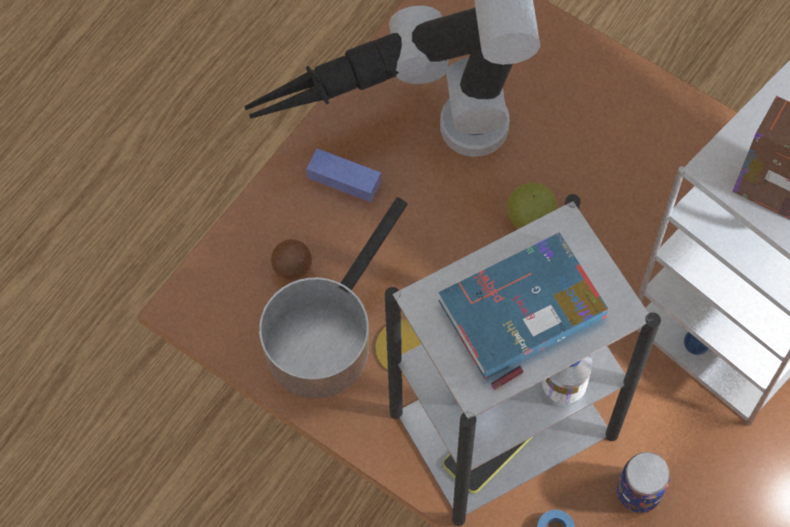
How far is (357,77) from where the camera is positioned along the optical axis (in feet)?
8.595

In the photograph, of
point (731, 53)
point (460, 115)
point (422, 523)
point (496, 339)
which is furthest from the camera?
point (731, 53)

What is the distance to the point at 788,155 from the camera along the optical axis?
1937mm

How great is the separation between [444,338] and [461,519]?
1.491ft

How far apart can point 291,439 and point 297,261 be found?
763 mm

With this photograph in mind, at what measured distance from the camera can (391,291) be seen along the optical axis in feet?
6.879

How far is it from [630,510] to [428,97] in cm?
79.2

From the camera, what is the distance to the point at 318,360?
256.3 cm

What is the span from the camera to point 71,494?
3201 mm

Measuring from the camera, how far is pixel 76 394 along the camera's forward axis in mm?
3288

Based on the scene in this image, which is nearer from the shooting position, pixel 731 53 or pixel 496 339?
pixel 496 339

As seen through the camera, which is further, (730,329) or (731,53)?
(731,53)

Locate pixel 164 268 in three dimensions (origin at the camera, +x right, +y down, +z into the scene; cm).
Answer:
(-48.8, 1.1, 340.2)

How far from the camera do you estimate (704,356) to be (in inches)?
100.27

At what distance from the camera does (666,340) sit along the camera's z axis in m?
2.559

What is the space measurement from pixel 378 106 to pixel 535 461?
0.683 meters

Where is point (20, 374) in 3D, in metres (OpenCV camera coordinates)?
(-0.772, 0.228, 3.307)
